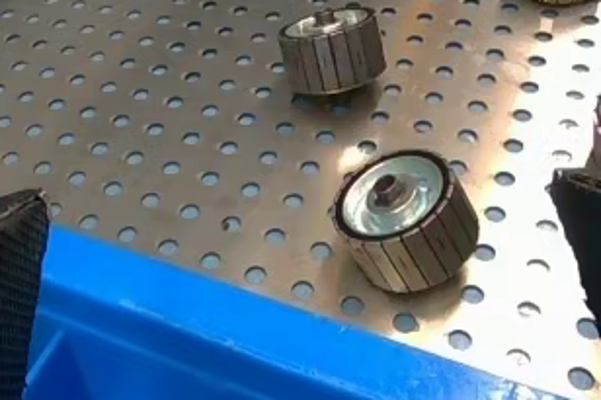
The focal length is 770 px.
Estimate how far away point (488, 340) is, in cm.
20.3
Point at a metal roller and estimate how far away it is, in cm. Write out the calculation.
Location: (406, 221)
Endpoints: (371, 162), (443, 280)
Apparent size = sqrt((443 - 371)^2 + (280 - 162)^2) = 138 px
Actual size ≈ 3.9 cm
Depth = focal length * actual size / apparent size = 770 * 3.9 / 138 = 21.8 cm
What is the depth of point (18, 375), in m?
0.09
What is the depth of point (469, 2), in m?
0.32
